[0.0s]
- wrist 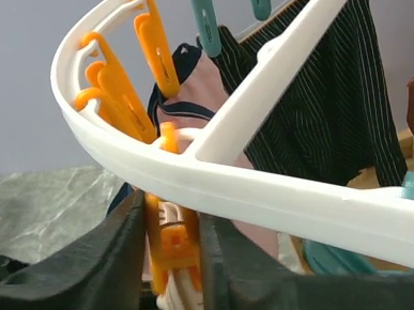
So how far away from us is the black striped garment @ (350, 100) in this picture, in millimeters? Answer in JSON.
{"value_mm": 389}
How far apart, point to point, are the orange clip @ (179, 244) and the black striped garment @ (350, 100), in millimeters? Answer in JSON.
{"value_mm": 296}
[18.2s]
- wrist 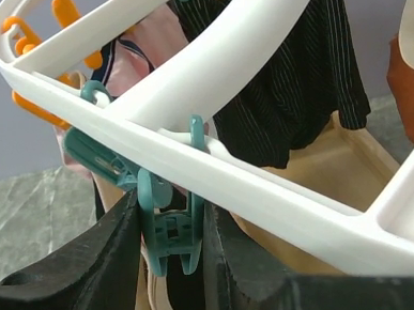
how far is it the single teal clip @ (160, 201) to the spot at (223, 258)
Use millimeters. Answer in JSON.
{"value_mm": 53}
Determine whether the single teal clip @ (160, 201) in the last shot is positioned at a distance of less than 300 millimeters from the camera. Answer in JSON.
{"value": true}
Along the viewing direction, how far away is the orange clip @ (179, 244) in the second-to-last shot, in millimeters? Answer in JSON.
{"value_mm": 140}
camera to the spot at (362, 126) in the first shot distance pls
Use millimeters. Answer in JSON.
{"value_mm": 406}
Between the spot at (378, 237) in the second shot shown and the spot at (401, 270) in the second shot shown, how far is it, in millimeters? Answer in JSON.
{"value_mm": 8}
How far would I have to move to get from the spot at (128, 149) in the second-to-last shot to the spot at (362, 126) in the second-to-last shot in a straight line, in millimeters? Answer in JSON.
{"value_mm": 329}
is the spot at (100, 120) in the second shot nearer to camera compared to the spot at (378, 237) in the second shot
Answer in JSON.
{"value": false}
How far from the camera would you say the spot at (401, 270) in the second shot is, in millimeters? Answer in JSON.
{"value_mm": 92}
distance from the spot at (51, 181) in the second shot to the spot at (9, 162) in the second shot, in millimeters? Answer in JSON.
{"value_mm": 102}
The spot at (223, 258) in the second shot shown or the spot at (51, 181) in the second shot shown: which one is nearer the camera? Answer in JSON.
{"value": "spot at (223, 258) in the second shot shown"}
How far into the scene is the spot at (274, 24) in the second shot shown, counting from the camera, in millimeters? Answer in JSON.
{"value_mm": 156}
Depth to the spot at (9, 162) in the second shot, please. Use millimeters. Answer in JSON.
{"value_mm": 818}
